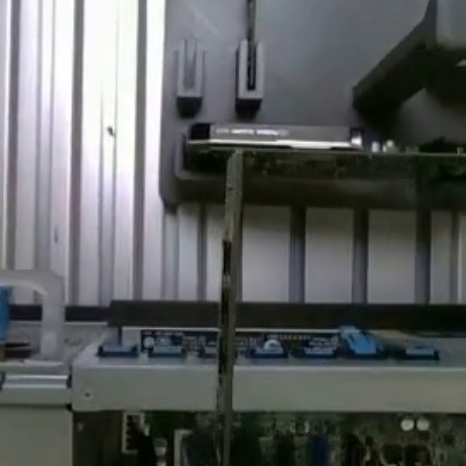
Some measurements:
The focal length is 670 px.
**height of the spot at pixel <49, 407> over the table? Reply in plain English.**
It's 16.3 centimetres up.

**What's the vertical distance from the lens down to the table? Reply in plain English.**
The camera is at 41.7 centimetres.

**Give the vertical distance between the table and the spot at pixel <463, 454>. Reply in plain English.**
Its height is 1.5 centimetres.

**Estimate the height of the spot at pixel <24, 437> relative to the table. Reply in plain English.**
It's 16.2 centimetres up.

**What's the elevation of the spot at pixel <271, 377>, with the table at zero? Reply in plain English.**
It's 16.8 centimetres up.

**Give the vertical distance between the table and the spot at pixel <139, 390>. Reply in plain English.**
Its height is 16.7 centimetres.

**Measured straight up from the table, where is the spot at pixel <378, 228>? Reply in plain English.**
It's 0.0 centimetres up.

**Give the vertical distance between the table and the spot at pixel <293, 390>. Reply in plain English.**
It's 16.7 centimetres up.

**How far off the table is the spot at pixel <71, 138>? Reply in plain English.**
It's 0.0 centimetres up.

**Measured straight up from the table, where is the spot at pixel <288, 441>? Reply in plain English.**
It's 1.6 centimetres up.

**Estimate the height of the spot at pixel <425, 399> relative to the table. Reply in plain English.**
Its height is 16.7 centimetres.

